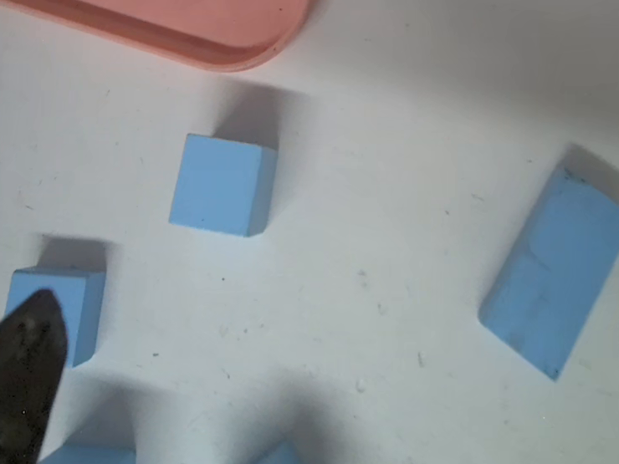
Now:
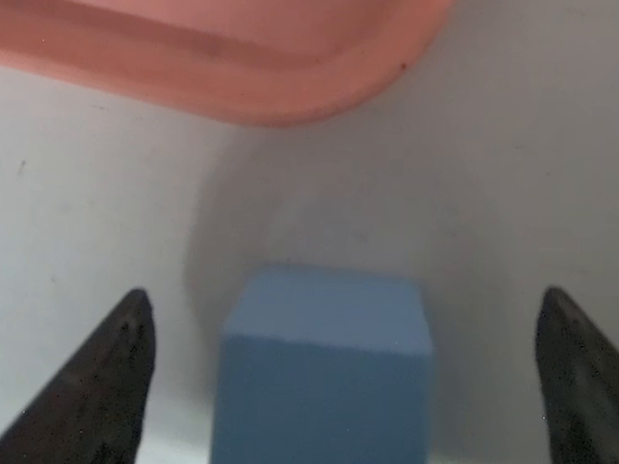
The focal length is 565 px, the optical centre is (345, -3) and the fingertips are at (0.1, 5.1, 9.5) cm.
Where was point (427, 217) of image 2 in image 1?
[285, 124]
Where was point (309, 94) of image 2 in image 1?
[238, 62]
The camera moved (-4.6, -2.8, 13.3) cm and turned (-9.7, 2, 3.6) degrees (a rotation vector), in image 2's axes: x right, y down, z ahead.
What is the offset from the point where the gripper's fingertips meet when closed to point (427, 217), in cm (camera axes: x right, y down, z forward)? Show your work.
Same point in image 1: (285, 124)
Lens distortion: small
Without the rotation = (285, 124) rotated by (9.7, -2, -3.6) degrees = (272, 31)
Disparity in y = 31 - 217 = -186 px
Pixels from centre = 31 - (-3) = 34 px
Depth = (focal length * move down - pixels from centre * move ahead) / disparity = (565 * (-2.8) - 34 * 13.3) / (-186) = (-1582 - 452.2) / (-186) = -2034.2 / (-186) = 10.9 cm
Right of the camera ~ 1.6 cm
Down from the camera ~ 4.0 cm
From the fingertips = (right, down, depth) - fingertips = (1.6, 4.0, 10.9) - (0.1, 5.1, 9.5) = (1.5, -1.1, 1.4) cm
Is that point where the fingertips would close? no
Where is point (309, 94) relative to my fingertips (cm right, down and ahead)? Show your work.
Same point in image 1: (238, 62)
Lens distortion: small
Without the rotation = (238, 62) rotated by (9.7, -2, -3.6) degrees = (219, -27)
Disparity in y = -27 - 94 = -121 px
Pixels from centre = -27 - (-3) = -24 px
Depth = (focal length * move down - pixels from centre * move ahead) / disparity = (565 * (-2.8) - (-24) * 13.3) / (-121) = (-1582 - (-319.2)) / (-121) = -1262.8 / (-121) = 10.4 cm
Right of the camera = (x - centre x) * depth / focal length = (309 - 345) * 10.4 / 565 = -0.7 cm
Down from the camera = (y - centre y) * depth / focal length = (94 - (-3)) * 10.4 / 565 = 1.8 cm
From the fingertips = (right, down, depth) - fingertips = (-0.7, 1.8, 10.4) - (0.1, 5.1, 9.5) = (-0.8, -3.3, 0.9) cm
Is that point where the fingertips would close? no
